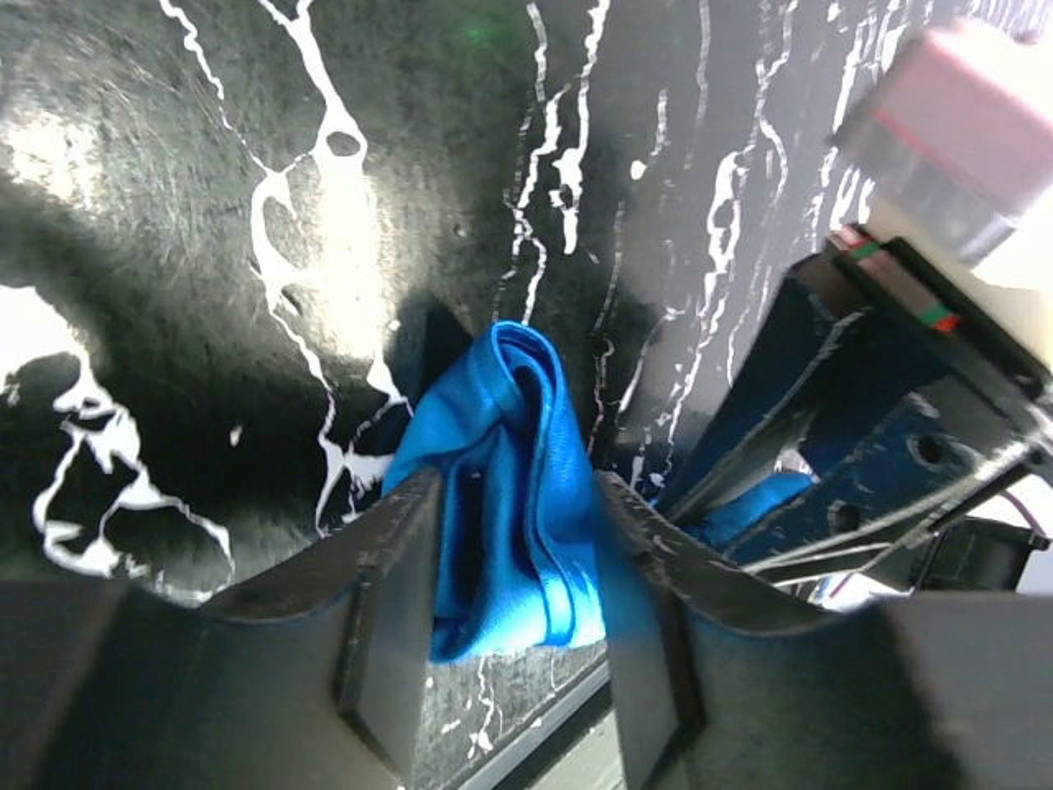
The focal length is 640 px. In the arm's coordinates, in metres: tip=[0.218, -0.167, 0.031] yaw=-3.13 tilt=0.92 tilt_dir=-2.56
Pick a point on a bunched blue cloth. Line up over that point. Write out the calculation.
Bunched blue cloth: at (510, 445)
Spot straight below the gripper: (517, 482)
Gap right in the image ≈ 0.003 m
Gap up in the image ≈ 0.007 m
Image right, in the arm's axes = (cos(yaw), sin(yaw)) = (cos(-3.13), sin(-3.13)) = (-1.000, -0.012)
Image up, in the arm's axes = (-sin(yaw), cos(yaw)) = (0.012, -1.000)
Move = gap right × image right + gap up × image up = 0.003 × (-1.000, -0.012) + 0.007 × (0.012, -1.000) = (-0.003, -0.007) m
New position = tip + move = (0.218, -0.167) + (-0.003, -0.007) = (0.215, -0.174) m
Distance to move = √((-0.003)² + (-0.007)²) = 0.008 m
Lined up to begin with (within 0.02 m)? 0.008 < 0.02, so yes
